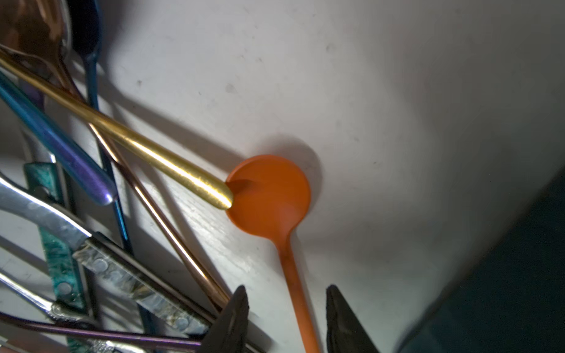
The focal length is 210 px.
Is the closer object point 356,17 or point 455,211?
point 356,17

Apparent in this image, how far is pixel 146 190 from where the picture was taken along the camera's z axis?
101 mm

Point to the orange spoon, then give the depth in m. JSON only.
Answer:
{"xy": [270, 194], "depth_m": 0.101}

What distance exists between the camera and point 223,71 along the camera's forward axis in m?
0.091

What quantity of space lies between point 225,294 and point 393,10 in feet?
0.510

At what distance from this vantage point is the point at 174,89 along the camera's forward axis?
0.091 m

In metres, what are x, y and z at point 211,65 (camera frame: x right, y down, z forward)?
(-0.030, -0.045, 0.090)

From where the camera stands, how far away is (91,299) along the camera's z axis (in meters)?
0.110

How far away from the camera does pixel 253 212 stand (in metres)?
0.103

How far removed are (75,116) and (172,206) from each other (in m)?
0.054

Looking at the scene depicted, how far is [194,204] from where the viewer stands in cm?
10.4

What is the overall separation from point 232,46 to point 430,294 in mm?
168

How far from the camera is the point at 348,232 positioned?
0.114 metres

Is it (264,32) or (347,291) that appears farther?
(347,291)

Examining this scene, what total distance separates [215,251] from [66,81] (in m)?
0.093

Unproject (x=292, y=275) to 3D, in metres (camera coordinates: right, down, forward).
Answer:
(0.006, 0.052, 0.115)

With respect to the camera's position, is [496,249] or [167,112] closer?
[167,112]

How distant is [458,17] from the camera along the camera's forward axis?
96 mm
